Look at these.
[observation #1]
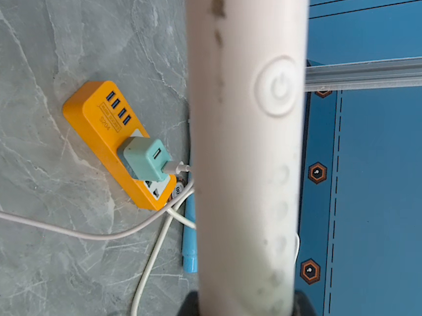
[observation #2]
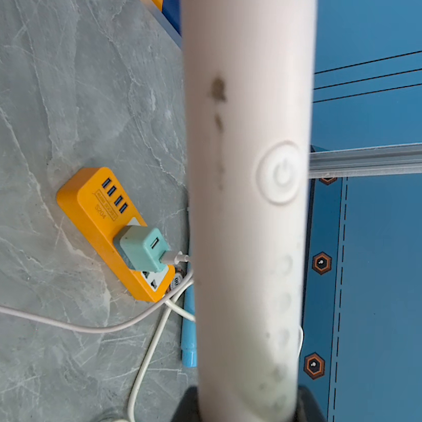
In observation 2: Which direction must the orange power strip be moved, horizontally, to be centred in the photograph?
right

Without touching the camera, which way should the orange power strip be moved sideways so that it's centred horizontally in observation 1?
right

